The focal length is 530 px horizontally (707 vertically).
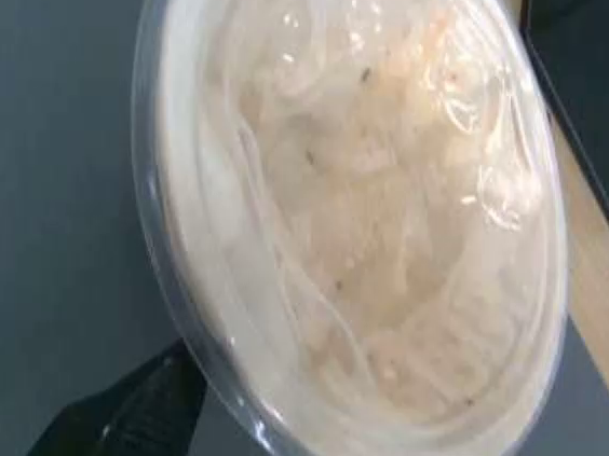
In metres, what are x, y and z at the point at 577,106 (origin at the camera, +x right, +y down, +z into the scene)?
(0.236, -0.079, 0.437)

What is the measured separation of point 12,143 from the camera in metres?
0.163

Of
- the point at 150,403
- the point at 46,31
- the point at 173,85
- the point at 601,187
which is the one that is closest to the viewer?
the point at 150,403

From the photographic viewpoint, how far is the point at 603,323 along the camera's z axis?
451 mm

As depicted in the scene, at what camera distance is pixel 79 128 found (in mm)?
177

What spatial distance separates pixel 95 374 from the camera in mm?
161

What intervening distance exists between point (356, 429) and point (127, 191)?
9.5 centimetres

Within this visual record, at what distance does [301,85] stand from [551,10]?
1.044ft

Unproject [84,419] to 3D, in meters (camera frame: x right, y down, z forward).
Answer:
(-0.036, 0.024, 0.092)

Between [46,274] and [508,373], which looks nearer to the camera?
[46,274]

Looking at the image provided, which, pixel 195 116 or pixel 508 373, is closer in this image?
pixel 195 116

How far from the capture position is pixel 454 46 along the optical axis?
227 mm

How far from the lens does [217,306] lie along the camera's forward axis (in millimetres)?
122

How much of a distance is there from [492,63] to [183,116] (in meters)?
0.163

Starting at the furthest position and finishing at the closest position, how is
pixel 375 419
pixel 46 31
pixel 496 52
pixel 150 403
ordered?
pixel 496 52, pixel 46 31, pixel 375 419, pixel 150 403

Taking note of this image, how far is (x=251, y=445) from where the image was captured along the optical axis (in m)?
0.187

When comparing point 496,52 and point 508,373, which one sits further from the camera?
point 496,52

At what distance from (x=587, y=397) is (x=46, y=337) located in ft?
1.279

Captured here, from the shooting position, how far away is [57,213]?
0.166m

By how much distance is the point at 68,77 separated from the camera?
0.586ft

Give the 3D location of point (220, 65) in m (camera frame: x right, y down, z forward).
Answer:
(-0.021, -0.031, 0.142)

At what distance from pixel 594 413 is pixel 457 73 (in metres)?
0.290
